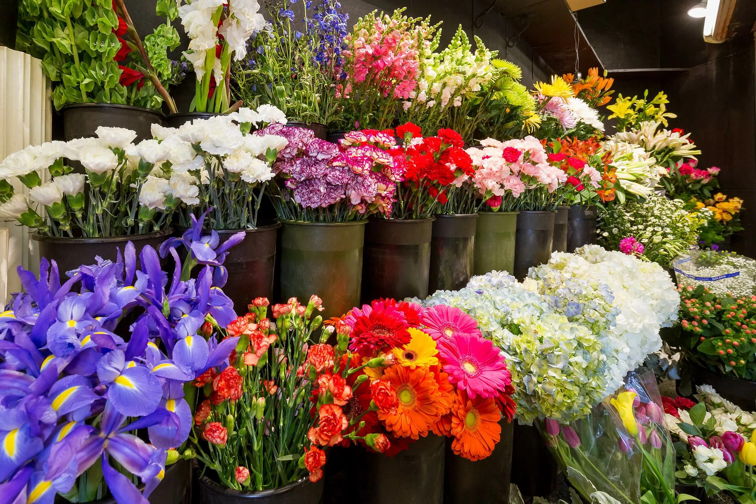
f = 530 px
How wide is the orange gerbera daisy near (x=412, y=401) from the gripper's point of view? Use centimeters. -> About 10.5cm, judging by the image.
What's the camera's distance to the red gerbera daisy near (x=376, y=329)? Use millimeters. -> Close to 857mm.
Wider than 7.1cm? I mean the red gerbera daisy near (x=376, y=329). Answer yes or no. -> yes
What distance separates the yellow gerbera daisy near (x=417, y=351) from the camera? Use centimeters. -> About 84.6cm.
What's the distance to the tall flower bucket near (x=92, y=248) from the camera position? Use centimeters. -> 77.6cm or so.
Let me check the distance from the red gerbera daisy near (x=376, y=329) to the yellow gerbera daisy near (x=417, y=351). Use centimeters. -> Just about 7.4cm.
